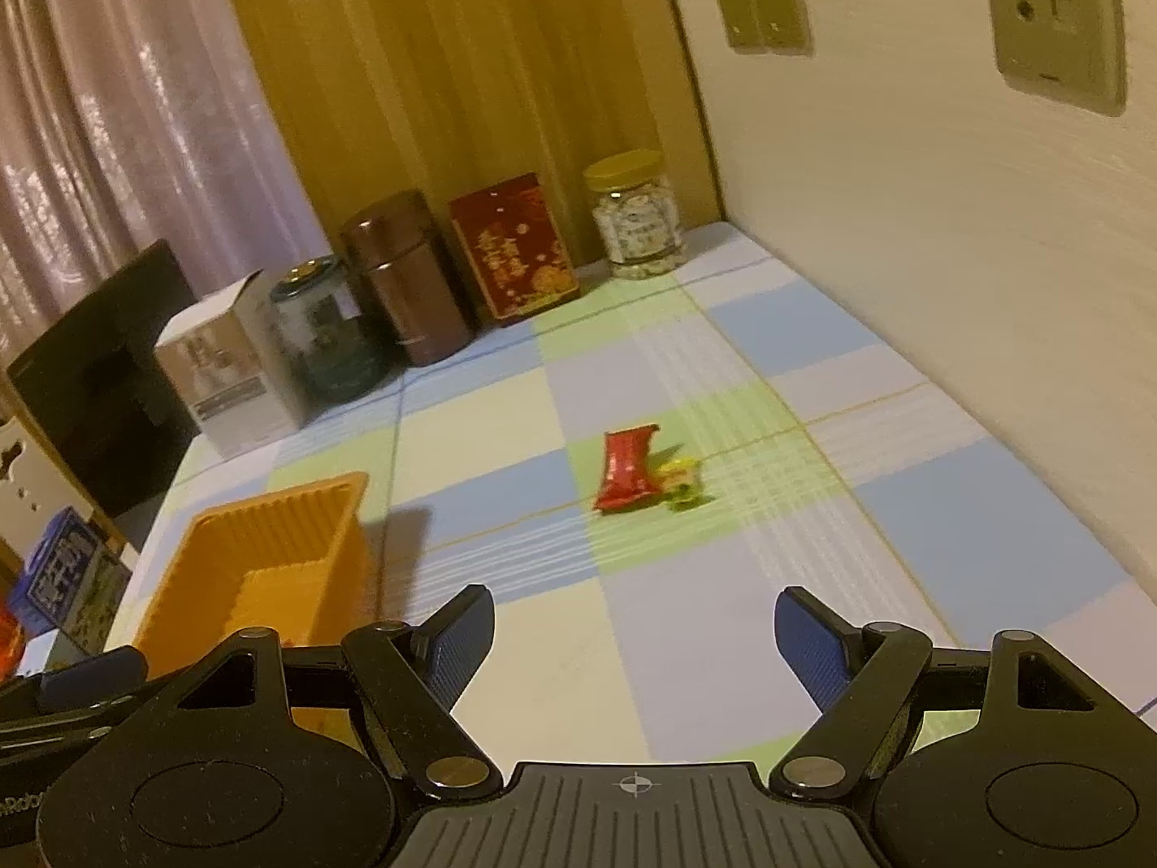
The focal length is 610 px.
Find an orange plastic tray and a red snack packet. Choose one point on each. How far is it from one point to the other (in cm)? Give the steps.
Orange plastic tray: at (286, 557), depth ≈ 47.7 cm
Red snack packet: at (625, 484), depth ≈ 42.2 cm
Difference in the image plane ≈ 31.3 cm
Depth difference = 47.7 - 42.2 = 5.5 cm
Total distance = sqrt(difference in the image plane^2 + depth difference^2) = sqrt(31.3^2 + 5.5^2) = 31.8 cm
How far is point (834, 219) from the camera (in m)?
0.507
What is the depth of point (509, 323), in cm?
70.4
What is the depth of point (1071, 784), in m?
0.046
